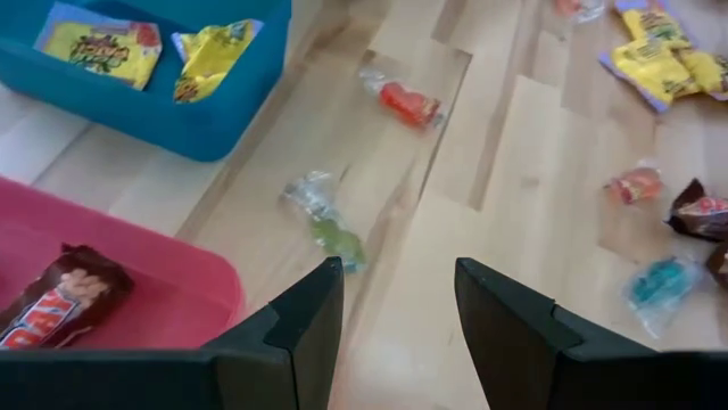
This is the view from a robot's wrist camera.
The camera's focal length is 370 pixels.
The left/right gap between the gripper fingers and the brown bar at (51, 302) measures 15.7 centimetres left.
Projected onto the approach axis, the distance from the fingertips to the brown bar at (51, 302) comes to 4.7 centimetres.
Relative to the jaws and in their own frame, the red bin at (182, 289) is 11.5 centimetres left, 5.9 centimetres down and 8.2 centimetres forward.
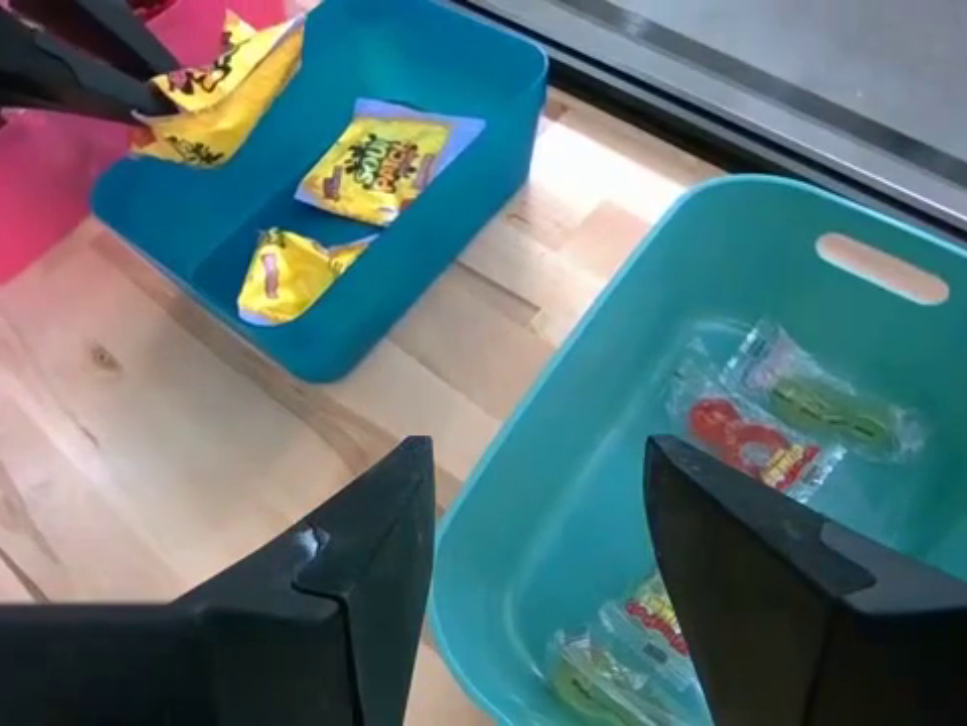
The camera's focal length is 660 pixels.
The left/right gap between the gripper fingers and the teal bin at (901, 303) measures 14.1 centimetres right.
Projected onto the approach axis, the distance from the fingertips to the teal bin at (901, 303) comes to 14.0 centimetres.
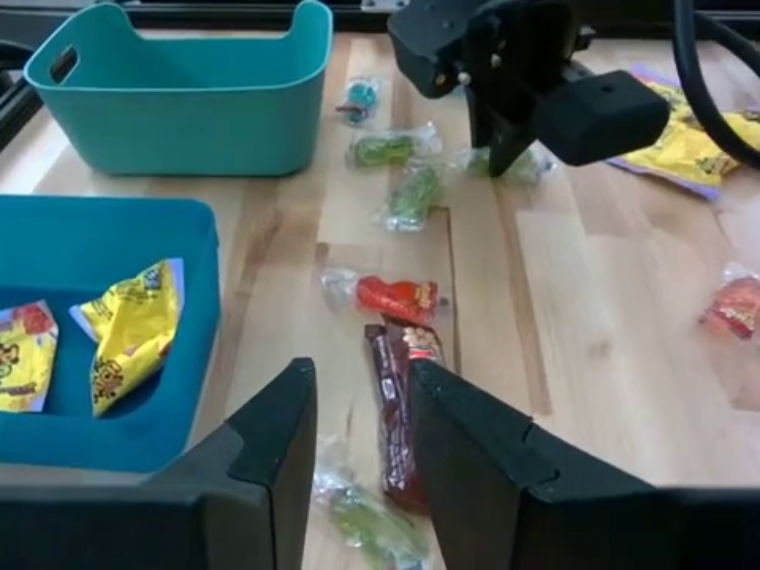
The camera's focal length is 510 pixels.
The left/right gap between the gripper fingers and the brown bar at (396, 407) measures 2.7 centimetres right.
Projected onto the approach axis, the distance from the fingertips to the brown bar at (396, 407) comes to 11.2 centimetres.
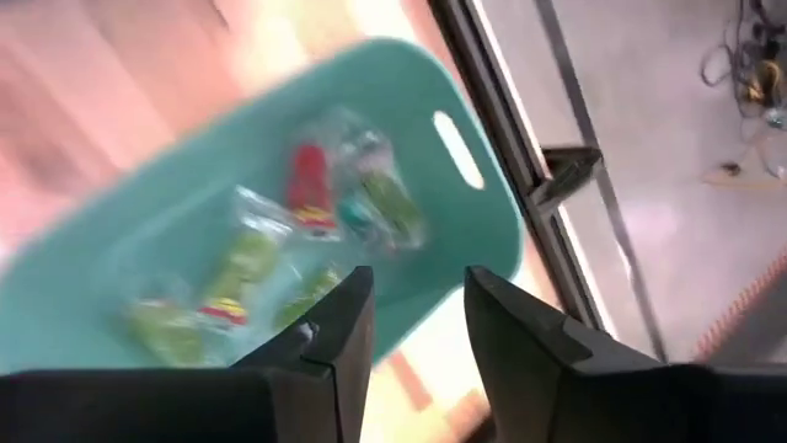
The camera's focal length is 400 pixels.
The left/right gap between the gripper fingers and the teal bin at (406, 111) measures 0.3 centimetres left.
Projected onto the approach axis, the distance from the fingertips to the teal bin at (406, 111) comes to 13.1 centimetres.
